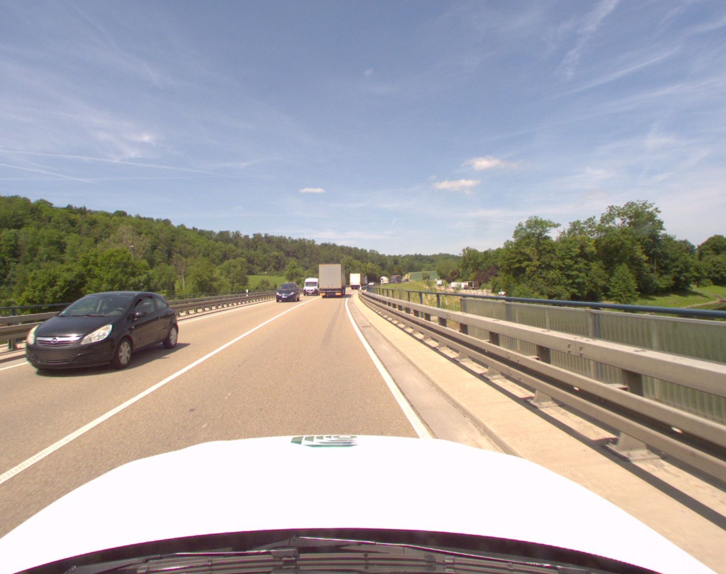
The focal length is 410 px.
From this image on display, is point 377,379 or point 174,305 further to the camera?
point 174,305

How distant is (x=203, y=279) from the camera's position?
224 feet

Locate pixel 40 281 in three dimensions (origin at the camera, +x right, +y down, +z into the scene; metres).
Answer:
(-53.13, -0.77, 61.20)

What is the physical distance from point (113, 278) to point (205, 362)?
48.6 meters

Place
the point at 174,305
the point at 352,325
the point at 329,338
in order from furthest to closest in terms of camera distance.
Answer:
the point at 352,325, the point at 329,338, the point at 174,305

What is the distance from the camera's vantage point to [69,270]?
211 ft

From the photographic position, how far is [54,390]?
217 inches

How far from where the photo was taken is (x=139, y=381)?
6110mm

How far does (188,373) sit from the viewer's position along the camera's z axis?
6772 mm

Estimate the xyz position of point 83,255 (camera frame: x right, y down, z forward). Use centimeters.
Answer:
(-4881, -536, 6560)

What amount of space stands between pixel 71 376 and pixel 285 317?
491 inches

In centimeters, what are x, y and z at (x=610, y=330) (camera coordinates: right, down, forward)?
(284, 49, 508)

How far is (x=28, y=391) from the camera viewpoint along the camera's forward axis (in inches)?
212

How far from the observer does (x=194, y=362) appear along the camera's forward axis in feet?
25.2

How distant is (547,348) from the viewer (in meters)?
4.81

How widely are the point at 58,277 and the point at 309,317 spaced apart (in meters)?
64.3

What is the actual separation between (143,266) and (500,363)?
55.2 m

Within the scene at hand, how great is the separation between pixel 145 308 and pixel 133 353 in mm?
2005

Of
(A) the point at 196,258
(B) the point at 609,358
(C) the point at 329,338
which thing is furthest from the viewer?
(A) the point at 196,258

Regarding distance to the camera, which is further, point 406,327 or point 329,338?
point 406,327

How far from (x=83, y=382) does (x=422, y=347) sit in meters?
6.28

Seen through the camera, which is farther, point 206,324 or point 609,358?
point 206,324

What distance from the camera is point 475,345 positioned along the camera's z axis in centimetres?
610
